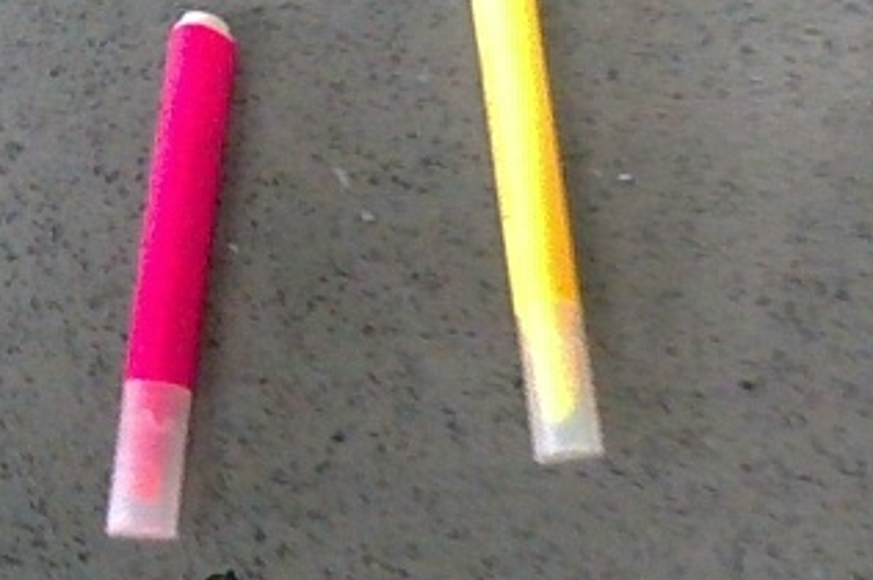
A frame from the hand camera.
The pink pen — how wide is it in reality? 0.015 metres
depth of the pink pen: 0.275 metres
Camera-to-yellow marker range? 0.274 metres
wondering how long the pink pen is 0.131 metres
